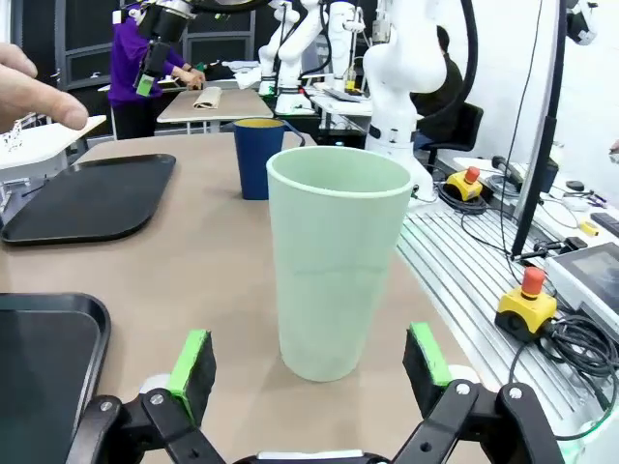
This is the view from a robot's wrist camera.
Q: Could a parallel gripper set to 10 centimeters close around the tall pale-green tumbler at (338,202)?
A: yes
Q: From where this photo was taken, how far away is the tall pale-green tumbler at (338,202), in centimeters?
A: I'd estimate 16.8 centimeters.
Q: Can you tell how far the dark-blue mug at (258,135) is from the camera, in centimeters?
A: About 47.3 centimeters from the camera.
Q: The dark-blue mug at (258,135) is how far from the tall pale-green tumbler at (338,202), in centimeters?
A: ~34.0 centimeters
